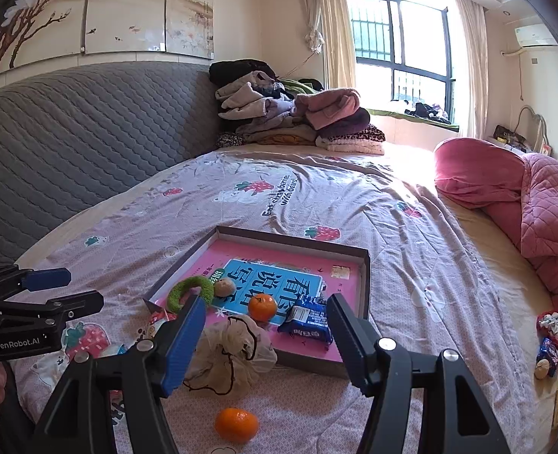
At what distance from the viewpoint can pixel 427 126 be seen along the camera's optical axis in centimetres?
220.6

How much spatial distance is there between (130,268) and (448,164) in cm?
99.0

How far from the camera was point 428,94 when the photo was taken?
8.131 ft

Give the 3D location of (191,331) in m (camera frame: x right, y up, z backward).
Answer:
(-0.039, -0.047, -0.092)

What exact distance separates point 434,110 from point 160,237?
3.342 metres

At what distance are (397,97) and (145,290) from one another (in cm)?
360.5

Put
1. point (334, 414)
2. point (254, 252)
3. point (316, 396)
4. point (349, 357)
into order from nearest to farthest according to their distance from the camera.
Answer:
point (349, 357)
point (334, 414)
point (316, 396)
point (254, 252)

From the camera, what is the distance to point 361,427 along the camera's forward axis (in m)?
0.161

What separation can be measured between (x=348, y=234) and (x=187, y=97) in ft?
3.839

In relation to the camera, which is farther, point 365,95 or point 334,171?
point 365,95

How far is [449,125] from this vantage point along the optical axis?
2.093 meters

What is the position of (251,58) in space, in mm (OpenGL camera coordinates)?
(-281, 1904, -2117)

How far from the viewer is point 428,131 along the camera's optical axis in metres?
2.230

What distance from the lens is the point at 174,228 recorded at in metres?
0.509

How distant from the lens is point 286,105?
1.319 metres

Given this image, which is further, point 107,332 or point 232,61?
point 232,61

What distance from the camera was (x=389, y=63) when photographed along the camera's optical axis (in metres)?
2.441

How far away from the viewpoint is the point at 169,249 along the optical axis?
42.9 centimetres

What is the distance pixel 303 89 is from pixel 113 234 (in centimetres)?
179.4

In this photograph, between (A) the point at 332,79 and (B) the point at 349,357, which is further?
(A) the point at 332,79

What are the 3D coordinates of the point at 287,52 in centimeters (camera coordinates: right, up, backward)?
(13.0, 208.1, -221.0)

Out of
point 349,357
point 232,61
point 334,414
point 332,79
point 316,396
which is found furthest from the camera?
point 332,79

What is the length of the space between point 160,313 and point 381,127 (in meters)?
2.907
